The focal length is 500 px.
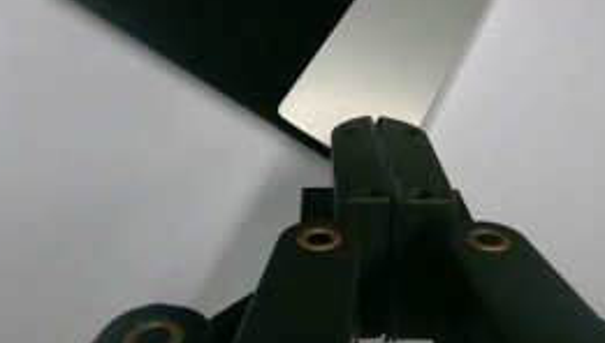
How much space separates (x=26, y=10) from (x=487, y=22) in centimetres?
11.2

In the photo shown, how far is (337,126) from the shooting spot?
0.344 feet

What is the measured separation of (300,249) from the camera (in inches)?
2.88

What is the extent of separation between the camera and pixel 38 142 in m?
0.101

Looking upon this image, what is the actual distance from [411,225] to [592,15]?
0.112m

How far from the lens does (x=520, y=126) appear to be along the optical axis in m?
0.124

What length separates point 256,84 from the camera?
0.373ft

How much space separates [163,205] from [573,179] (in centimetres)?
9.7

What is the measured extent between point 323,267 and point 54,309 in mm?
52

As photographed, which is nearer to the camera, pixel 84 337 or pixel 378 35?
pixel 84 337

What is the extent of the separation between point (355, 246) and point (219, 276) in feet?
0.115

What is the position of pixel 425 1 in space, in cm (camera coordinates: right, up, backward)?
(3.3, 4.6, -13.4)

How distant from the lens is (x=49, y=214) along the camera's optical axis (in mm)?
96

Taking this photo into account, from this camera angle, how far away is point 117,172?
10.1cm

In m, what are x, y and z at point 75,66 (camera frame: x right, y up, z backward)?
(-0.047, 0.022, -0.108)

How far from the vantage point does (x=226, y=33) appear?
0.117 m

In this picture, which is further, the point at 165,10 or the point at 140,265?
the point at 165,10

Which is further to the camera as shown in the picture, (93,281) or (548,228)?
(548,228)

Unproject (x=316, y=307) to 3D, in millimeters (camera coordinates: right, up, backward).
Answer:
(2, -17, -62)

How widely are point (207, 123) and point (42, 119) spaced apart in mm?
31

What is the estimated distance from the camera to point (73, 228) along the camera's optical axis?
96 mm
